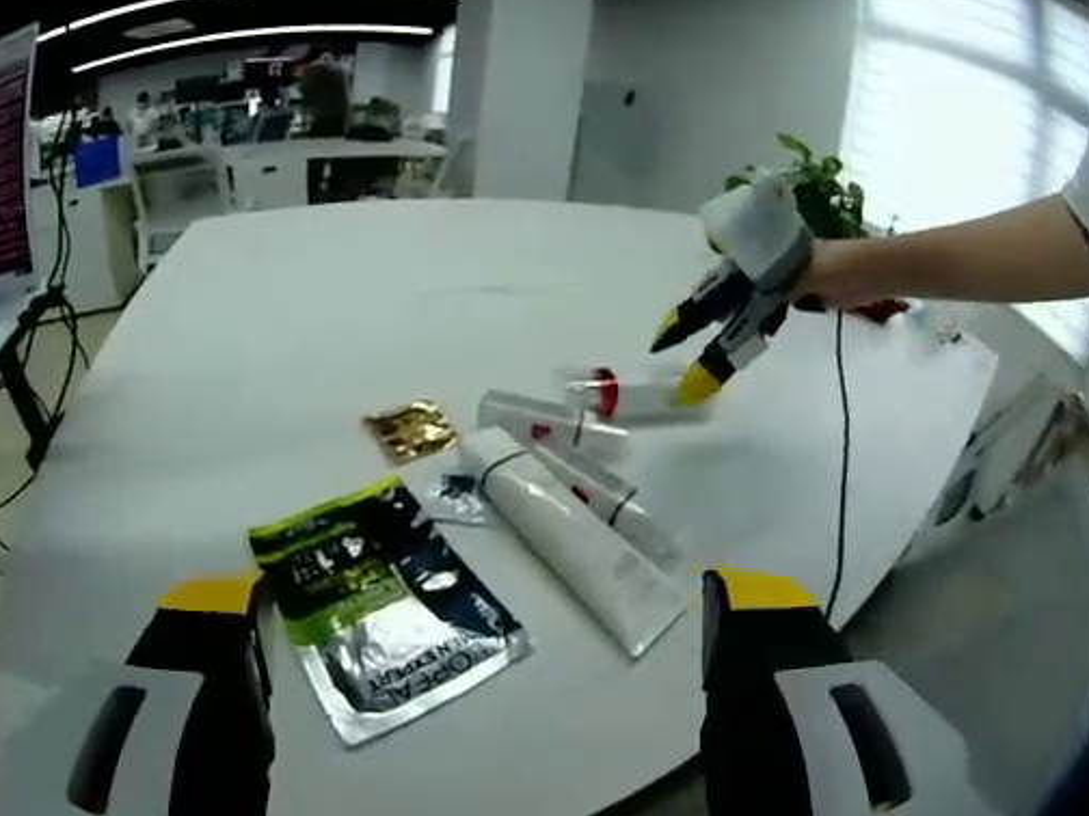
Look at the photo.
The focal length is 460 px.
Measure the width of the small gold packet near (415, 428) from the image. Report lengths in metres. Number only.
0.063
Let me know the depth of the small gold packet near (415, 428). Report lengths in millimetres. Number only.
377
